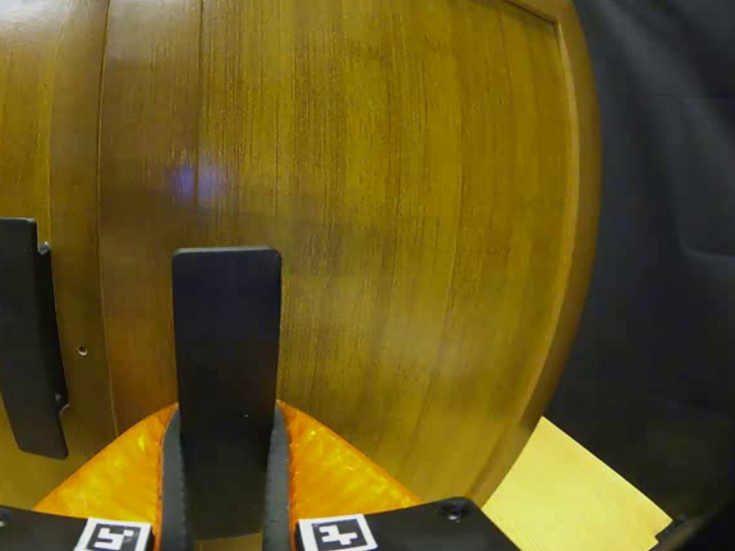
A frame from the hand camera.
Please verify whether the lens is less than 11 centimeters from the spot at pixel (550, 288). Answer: No
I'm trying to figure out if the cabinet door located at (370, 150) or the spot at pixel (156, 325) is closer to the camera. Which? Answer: The spot at pixel (156, 325)
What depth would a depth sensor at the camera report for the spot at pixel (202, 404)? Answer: Roughly 10.9 centimeters
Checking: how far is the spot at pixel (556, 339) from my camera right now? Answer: Roughly 26.7 centimeters
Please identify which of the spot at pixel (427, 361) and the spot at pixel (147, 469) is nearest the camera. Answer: The spot at pixel (147, 469)
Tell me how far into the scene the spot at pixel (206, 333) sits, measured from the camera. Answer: Roughly 10.6 centimeters
